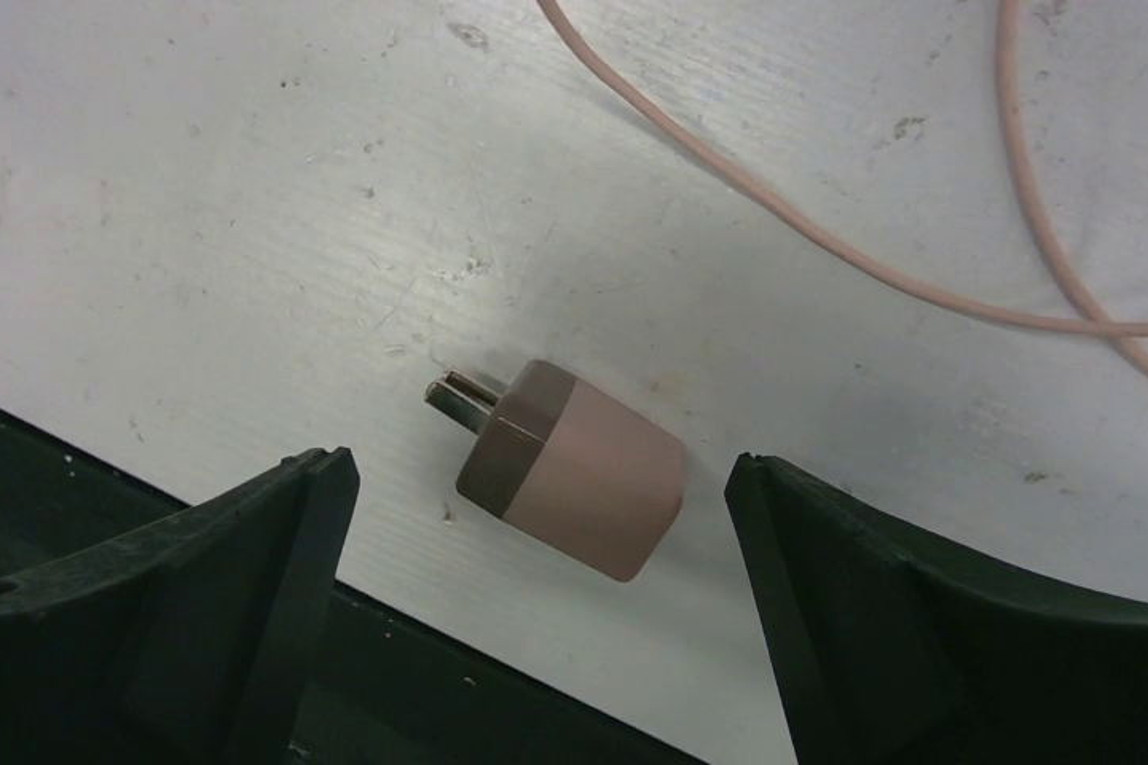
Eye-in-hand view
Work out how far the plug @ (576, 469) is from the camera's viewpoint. About 5.6 inches.
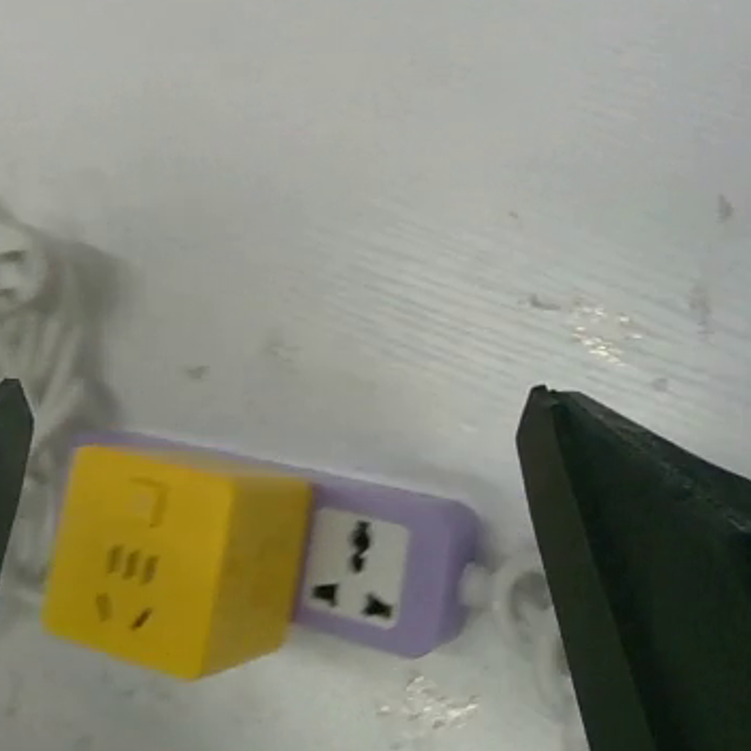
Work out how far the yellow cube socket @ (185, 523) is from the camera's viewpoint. About 10.8 inches.
